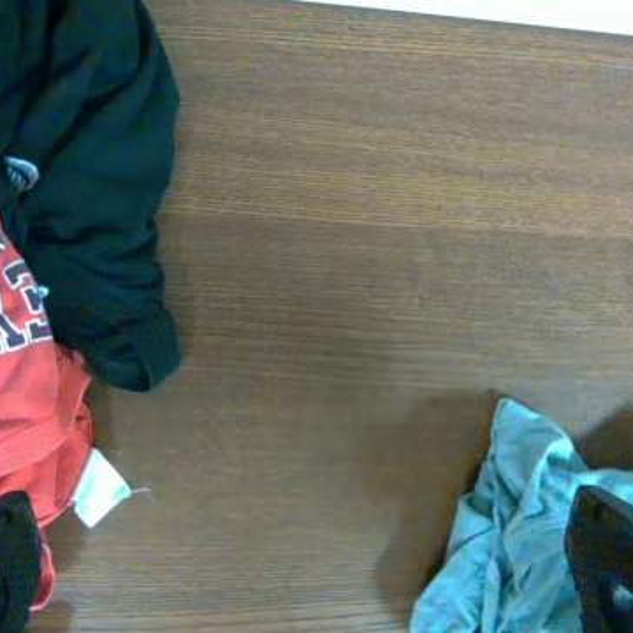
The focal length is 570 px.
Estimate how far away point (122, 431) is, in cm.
34.7
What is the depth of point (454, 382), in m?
0.375
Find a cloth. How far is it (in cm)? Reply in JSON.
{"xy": [503, 588], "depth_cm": 33.3}
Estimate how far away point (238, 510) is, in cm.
35.3
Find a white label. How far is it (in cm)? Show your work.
Pixel: (104, 489)
Opposite edges: (81, 475), (111, 509)
Apparent size = √((111 − 81)² + (509 − 475)²) = 45 px
Physical size ≈ 2.8 cm
Distance from the camera = focal length × physical size ÷ apparent size = 570 × 2.8 ÷ 45 = 35.5 cm
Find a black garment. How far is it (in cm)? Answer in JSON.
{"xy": [50, 67], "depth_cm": 30.8}
